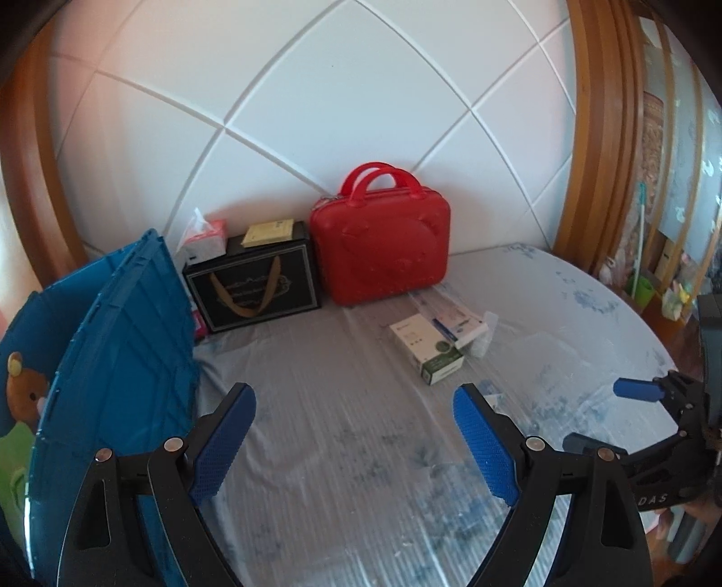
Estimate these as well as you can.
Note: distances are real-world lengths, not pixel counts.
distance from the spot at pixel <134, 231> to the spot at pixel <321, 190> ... 47.7 centimetres
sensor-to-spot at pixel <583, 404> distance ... 37.6 centimetres
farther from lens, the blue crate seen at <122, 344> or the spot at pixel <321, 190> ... the spot at pixel <321, 190>
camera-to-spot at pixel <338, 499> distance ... 32.6 centimetres
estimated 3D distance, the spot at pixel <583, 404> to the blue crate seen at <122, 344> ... 71.9 centimetres
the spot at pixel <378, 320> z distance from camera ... 60.4 centimetres
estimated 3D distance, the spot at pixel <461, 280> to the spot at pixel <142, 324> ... 69.8 centimetres
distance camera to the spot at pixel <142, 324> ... 26.8 centimetres
